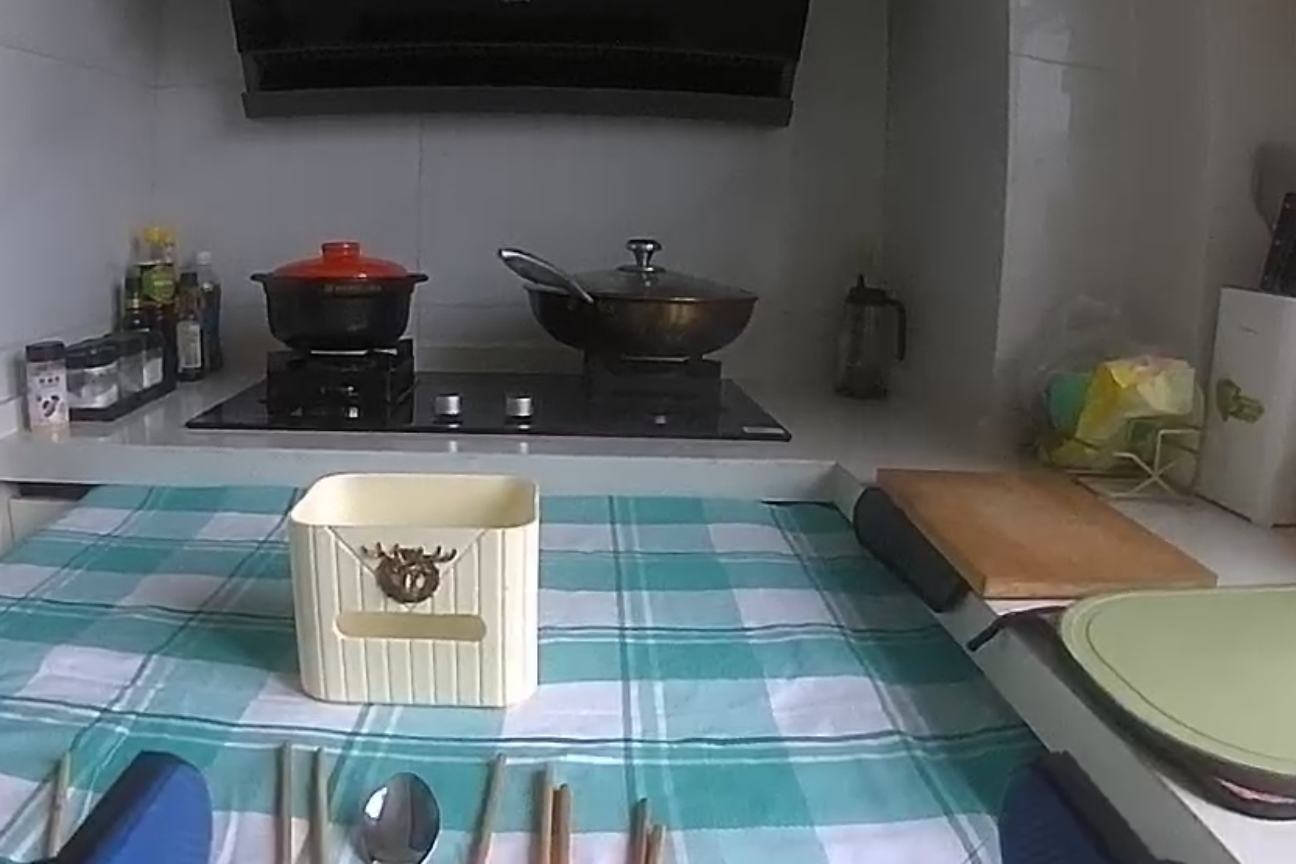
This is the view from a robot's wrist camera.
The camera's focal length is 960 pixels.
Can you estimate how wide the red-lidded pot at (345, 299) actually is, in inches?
8.1 inches
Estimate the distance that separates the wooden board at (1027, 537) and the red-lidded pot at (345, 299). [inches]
My estimate is 35.6 inches.
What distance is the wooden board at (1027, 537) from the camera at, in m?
Estimated at 0.735 meters.
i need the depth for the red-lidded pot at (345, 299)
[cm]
Close to 123.9 centimeters.
